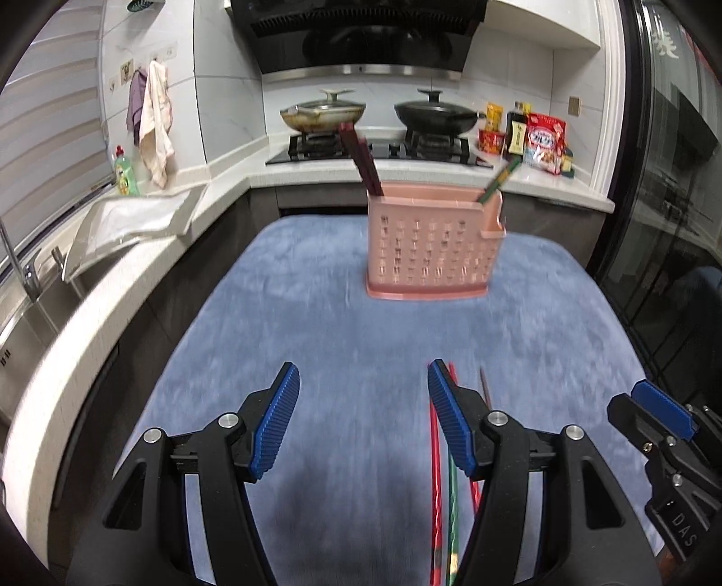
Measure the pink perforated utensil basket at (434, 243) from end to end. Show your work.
Actual span ≈ 16.0 cm
Edges: (435, 299), (437, 184)
Span in pixels = √((437 - 435)² + (299 - 184)²) = 115 px
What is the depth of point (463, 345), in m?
0.322
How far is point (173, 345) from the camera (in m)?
0.453
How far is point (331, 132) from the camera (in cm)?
91.4
